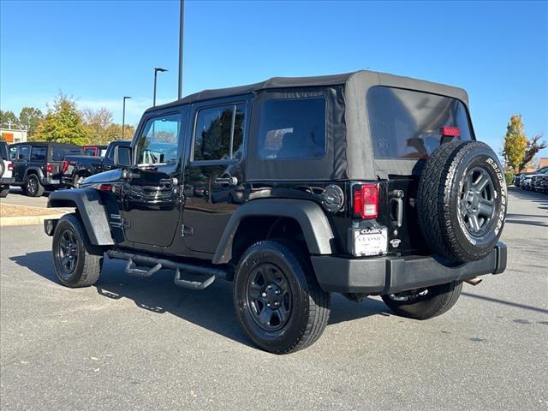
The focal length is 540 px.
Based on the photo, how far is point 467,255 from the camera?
3.92m

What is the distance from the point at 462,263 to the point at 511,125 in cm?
5441

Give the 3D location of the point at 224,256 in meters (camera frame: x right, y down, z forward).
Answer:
(-0.41, 0.43, 4.52)

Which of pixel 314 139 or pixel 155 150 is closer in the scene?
pixel 314 139

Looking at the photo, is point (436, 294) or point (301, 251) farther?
point (436, 294)

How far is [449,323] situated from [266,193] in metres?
2.24

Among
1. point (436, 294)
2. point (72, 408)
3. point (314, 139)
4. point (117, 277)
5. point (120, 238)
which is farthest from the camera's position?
point (117, 277)

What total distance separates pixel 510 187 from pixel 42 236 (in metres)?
41.6

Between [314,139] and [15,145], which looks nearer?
[314,139]

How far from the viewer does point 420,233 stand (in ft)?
13.3

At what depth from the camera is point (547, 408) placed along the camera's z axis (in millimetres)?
3285

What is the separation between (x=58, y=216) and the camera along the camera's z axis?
12.9m

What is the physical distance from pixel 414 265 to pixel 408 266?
0.07m

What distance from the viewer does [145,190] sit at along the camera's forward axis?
555 cm

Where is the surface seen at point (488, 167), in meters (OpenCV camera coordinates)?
(1.60, -0.28, 4.04)

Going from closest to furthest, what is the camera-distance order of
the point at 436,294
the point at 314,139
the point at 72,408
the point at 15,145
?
the point at 72,408 → the point at 314,139 → the point at 436,294 → the point at 15,145

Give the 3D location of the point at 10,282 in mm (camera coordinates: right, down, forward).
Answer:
(-3279, 954, 6746)

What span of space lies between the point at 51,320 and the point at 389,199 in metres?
3.41

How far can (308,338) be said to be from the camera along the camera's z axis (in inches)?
159

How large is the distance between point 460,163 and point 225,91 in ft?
7.05

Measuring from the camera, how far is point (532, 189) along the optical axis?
3359 cm

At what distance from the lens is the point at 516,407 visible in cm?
329

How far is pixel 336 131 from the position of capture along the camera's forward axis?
3945mm
